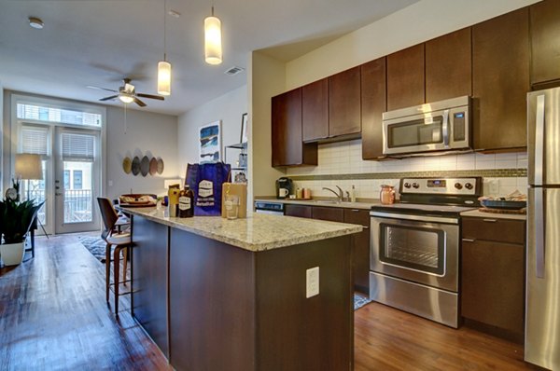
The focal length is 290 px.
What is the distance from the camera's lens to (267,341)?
45.2 inches

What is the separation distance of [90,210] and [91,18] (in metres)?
4.88

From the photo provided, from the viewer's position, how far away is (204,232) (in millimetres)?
1304

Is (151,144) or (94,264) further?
(151,144)

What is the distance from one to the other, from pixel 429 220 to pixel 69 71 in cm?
565

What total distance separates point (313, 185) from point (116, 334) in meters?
2.86

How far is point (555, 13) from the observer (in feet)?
6.70

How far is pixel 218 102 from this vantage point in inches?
248

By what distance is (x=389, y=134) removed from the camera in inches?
116

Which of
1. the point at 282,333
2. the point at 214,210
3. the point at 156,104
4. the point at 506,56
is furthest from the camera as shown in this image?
the point at 156,104

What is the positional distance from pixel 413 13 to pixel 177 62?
129 inches

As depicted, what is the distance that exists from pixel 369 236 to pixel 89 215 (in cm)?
660

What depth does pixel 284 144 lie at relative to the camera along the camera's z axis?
4.16 meters

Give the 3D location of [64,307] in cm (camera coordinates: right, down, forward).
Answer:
(-197, 112, 267)

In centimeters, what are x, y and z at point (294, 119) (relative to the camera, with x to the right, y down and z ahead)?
(20, -91, 402)

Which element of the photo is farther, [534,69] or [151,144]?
[151,144]

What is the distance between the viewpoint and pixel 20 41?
3.74 metres

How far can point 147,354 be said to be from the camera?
195 cm

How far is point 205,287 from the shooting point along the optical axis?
1426 millimetres

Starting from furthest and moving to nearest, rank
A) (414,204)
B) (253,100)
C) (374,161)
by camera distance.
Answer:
(253,100), (374,161), (414,204)

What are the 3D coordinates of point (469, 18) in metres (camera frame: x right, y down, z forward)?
(1.75, -1.55, 2.69)

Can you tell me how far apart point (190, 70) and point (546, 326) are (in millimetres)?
5103
